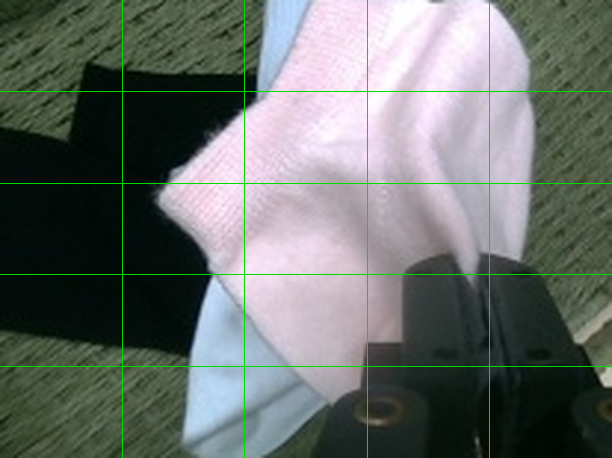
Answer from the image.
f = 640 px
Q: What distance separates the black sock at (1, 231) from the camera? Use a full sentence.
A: The distance from the camera to the black sock at (1, 231) is 10.9 in.
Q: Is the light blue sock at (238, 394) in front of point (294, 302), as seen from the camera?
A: no
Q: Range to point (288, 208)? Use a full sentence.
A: From the viewpoint of this photo, point (288, 208) is 5.3 in away.
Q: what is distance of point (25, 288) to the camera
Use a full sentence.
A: From where the picture was taken, point (25, 288) is about 11.0 in away.
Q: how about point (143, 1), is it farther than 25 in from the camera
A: no
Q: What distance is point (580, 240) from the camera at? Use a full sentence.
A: In camera coordinates, point (580, 240) has a depth of 12.1 in.
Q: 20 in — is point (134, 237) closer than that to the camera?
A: yes
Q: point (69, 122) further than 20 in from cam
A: no
